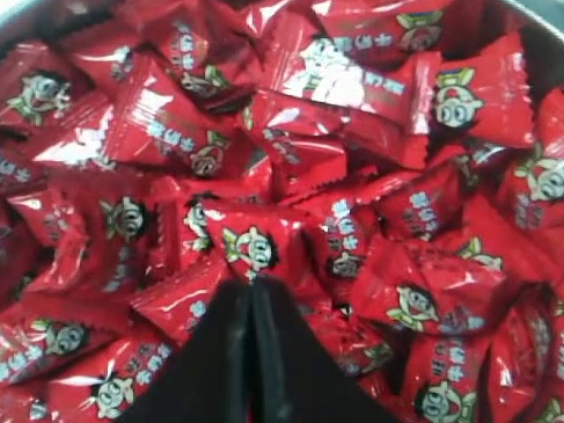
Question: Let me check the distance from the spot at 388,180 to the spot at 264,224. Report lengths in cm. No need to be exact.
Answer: Estimated: 4 cm.

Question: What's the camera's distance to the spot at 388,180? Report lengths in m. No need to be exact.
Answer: The camera is 0.15 m from the spot at 388,180.

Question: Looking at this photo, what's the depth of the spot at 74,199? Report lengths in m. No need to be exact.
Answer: It's roughly 0.15 m from the lens.

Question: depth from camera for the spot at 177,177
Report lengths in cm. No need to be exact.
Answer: 16 cm.

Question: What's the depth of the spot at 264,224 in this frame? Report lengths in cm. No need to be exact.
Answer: 15 cm, roughly.

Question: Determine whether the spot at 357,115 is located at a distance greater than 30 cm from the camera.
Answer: Nope.

